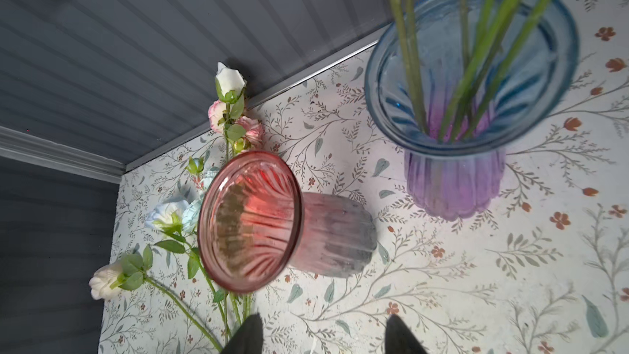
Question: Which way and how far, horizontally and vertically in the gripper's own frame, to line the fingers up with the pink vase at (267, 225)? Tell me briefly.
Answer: Shift 4.8 centimeters to the left and 4.0 centimeters down.

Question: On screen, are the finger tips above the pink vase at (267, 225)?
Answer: No.

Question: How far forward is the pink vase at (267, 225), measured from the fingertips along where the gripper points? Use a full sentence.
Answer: Along where the gripper points, the separation between its tips and the pink vase at (267, 225) is 12.4 centimeters.

